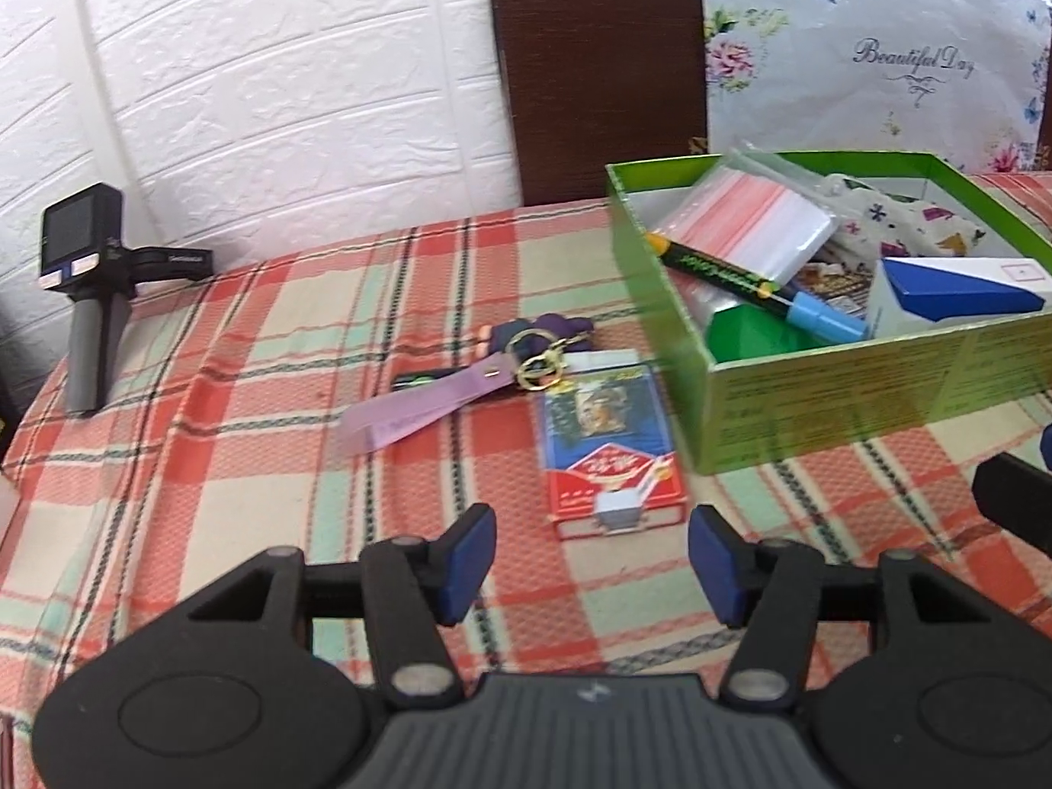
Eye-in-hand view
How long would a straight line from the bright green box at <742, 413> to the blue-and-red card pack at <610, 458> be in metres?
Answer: My estimate is 0.06 m.
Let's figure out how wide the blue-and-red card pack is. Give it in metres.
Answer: Around 0.06 m, I'd say.
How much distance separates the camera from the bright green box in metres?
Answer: I'd say 0.23 m.
